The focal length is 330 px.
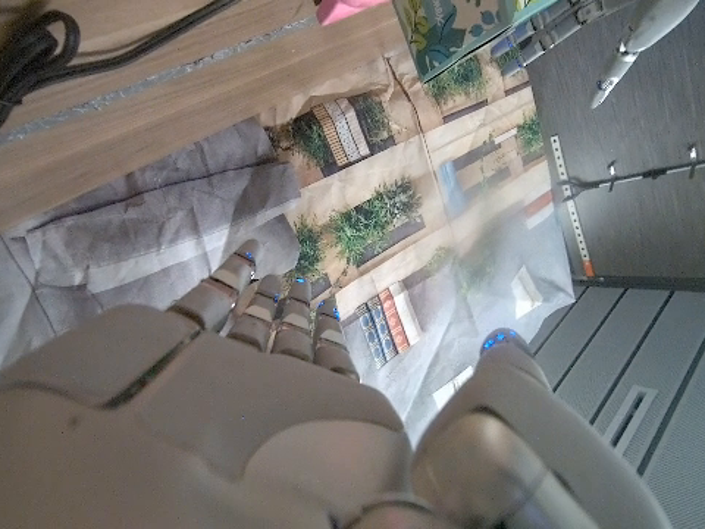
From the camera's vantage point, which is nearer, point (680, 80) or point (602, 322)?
point (680, 80)

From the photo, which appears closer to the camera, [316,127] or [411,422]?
[316,127]

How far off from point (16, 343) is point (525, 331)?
1139 mm

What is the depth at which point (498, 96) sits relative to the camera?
96.0 cm

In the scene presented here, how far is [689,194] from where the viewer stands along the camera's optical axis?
175.2cm

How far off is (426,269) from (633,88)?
5.473ft

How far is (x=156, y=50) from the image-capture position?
25.5cm

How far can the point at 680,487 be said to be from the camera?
1.231m

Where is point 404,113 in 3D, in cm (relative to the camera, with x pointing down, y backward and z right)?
(-31.8, -77.5, 11.5)

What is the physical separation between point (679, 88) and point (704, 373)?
1149 mm

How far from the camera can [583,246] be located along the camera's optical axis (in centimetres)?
224.8

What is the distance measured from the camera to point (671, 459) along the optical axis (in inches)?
51.67

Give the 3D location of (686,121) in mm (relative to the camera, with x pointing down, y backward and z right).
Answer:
(-591, -1644, 1488)

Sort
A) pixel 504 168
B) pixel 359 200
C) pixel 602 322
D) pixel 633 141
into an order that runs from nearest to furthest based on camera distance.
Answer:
pixel 359 200
pixel 504 168
pixel 633 141
pixel 602 322

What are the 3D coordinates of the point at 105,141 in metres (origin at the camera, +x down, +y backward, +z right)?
(-0.128, -0.346, -0.279)

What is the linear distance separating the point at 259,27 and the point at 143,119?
163 millimetres

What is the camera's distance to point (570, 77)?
1866 mm

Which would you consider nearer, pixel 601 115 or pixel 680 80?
pixel 680 80

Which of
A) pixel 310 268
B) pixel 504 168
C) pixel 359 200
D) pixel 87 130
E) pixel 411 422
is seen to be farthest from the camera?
pixel 504 168

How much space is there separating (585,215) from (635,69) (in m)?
0.737

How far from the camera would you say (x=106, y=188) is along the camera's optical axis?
0.484m

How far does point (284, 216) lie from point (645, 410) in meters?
1.748

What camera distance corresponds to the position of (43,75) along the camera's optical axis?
0.601ft
